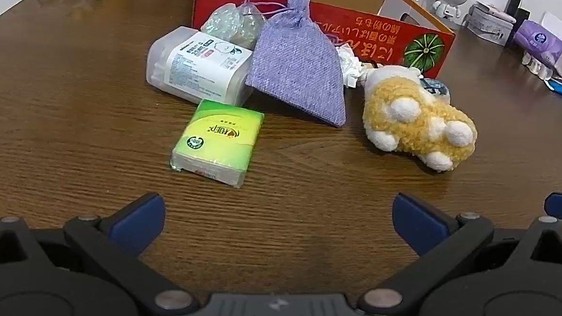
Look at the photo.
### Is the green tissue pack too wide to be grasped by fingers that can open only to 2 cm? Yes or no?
Yes.

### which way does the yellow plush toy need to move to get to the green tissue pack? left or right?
Left.

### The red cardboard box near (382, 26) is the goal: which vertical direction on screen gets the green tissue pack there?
Up.

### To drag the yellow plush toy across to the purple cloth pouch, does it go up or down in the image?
Up.

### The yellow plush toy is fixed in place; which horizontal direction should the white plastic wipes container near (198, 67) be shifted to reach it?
Right.

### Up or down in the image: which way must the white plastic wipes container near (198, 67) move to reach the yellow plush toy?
Down.

